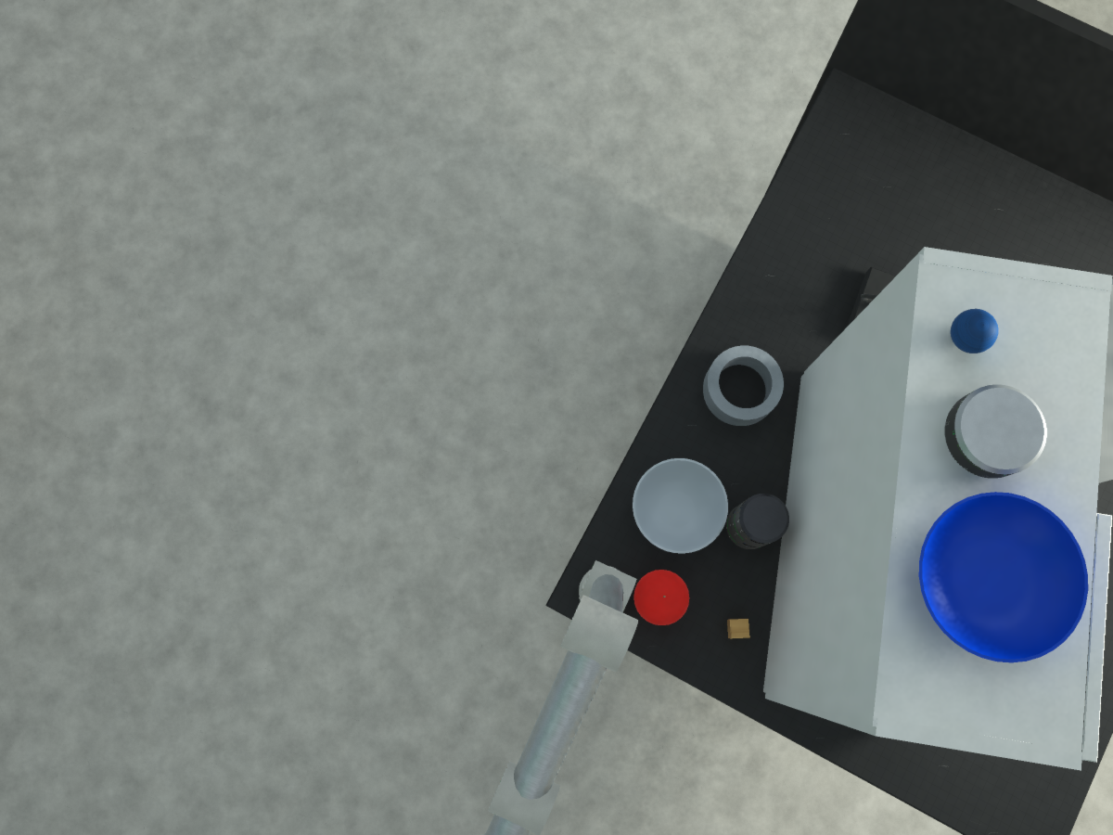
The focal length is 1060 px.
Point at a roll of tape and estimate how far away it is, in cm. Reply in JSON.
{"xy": [751, 361], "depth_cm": 153.0}
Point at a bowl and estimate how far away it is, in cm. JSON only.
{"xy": [1004, 577], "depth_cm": 98.0}
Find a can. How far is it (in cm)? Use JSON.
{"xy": [758, 521], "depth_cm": 139.2}
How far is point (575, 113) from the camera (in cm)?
258.5
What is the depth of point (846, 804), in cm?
227.1
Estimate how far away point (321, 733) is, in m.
2.301
